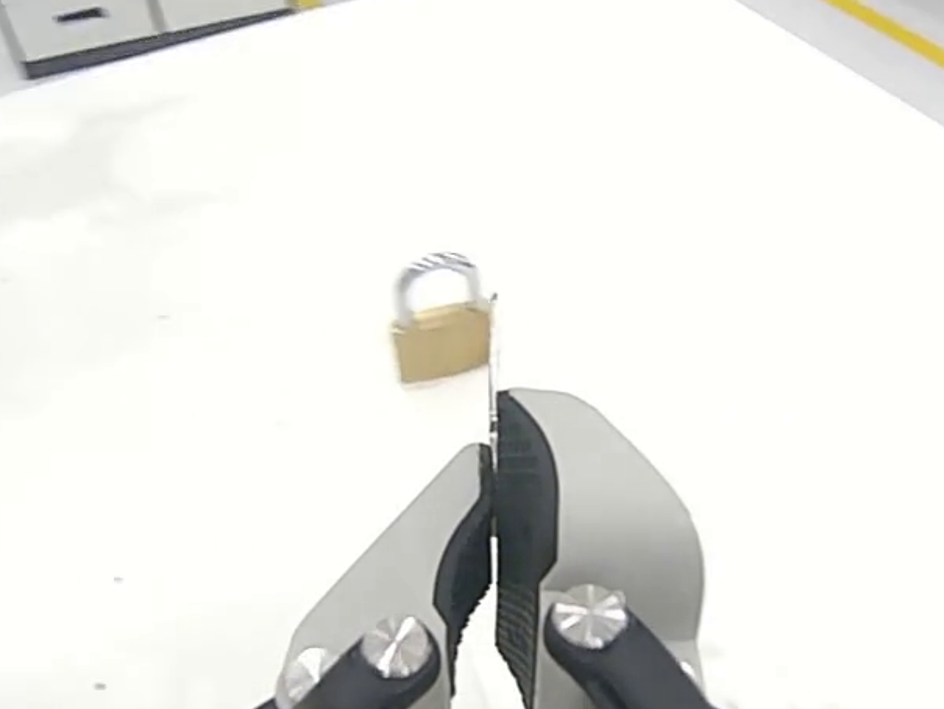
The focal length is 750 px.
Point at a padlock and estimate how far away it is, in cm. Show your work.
Position in the image: (440, 342)
Opposite edges: (395, 318), (490, 318)
Size in pixels = 490 - 395 = 95 px
True size ≈ 4.0 cm
Distance from the camera = focal length · true size / size in pixels = 750 · 4.0 / 95 = 31.6 cm
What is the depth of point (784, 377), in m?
0.32
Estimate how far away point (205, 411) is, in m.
0.33
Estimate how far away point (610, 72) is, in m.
0.48
